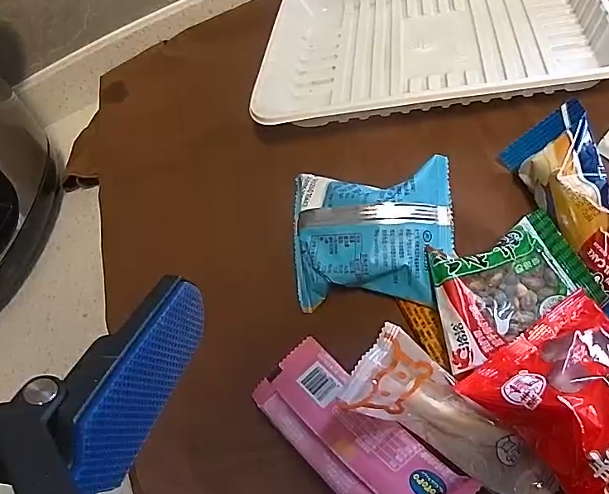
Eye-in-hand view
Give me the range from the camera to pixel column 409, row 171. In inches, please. 12.5
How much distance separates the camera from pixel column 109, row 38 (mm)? 484
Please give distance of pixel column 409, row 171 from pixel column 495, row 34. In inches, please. 6.0
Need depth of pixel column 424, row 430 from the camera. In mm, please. 215
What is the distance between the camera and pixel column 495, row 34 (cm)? 36.1
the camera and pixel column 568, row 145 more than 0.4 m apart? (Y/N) N.
